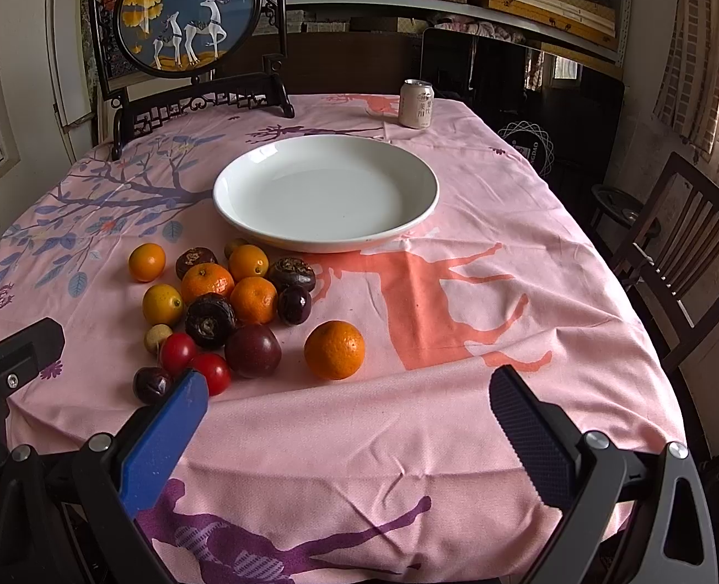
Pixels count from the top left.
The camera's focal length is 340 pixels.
Prompt: Point (125, 202) is how far from the camera? Reply in plain English.
Response: The range from the camera to point (125, 202) is 38.0 cm.

Prompt: Check whether the distance from the camera to point (226, 182) is below 71 cm. True or false?
Response: True

Prompt: please estimate depth for point (326, 173)
Reply in plain English.
Response: Point (326, 173) is at a depth of 41.8 cm.

Prompt: Does point (151, 135) or point (396, 526) sit farther from the camera? Reply in plain English.
Response: Between point (151, 135) and point (396, 526), the more distant from the lens is point (151, 135).

